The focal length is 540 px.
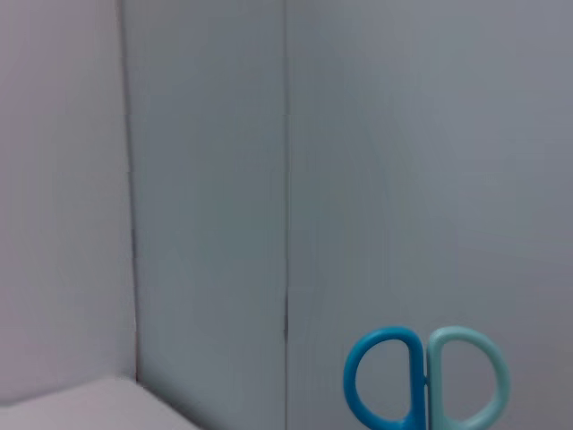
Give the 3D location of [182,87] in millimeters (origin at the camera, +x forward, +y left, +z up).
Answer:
(711, 144, 169)

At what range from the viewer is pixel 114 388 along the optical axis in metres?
0.844

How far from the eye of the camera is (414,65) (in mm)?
436

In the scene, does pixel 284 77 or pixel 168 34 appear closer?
pixel 284 77

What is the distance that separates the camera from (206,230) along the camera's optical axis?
0.704 metres

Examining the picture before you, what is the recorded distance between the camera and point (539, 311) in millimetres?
378

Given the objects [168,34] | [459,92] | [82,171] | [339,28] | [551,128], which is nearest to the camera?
[551,128]

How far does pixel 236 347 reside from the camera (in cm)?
67.4

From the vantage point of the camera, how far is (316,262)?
0.546m

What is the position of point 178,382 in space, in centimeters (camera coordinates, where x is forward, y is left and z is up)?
(80.5, 16.8, -24.4)

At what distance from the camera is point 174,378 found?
817mm

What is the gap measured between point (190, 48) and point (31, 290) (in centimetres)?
41.7

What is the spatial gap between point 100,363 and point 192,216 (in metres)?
0.326

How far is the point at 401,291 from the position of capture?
1.534ft

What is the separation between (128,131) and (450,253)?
58.8 cm

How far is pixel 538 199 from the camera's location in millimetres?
371

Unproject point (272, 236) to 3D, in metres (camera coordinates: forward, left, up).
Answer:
(0.598, 0.022, -0.023)

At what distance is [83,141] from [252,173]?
332mm

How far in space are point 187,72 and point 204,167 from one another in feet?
0.406

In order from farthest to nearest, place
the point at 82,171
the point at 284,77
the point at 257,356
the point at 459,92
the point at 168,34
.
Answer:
the point at 82,171 > the point at 168,34 > the point at 257,356 > the point at 284,77 > the point at 459,92

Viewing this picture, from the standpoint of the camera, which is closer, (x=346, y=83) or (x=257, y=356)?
(x=346, y=83)

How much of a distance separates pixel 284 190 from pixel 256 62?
0.142 metres

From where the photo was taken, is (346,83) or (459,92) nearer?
(459,92)
